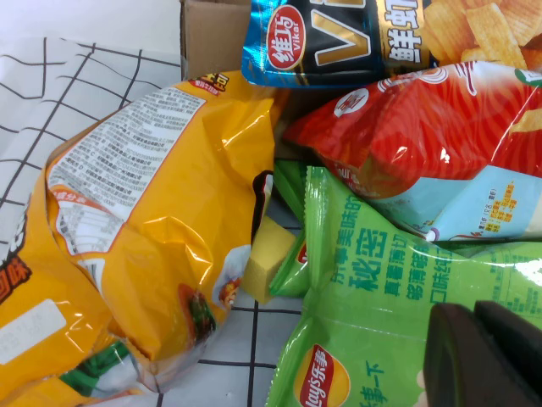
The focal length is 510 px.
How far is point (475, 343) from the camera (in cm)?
9.0
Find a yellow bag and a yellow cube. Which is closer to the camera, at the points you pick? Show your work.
Yellow bag: pixel (144, 237), depth: about 22.8 cm
Yellow cube: pixel (267, 265), depth: about 31.2 cm
Depths: 22.8 < 31.2
Answer: yellow bag
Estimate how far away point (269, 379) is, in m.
0.299
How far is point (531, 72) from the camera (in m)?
0.248
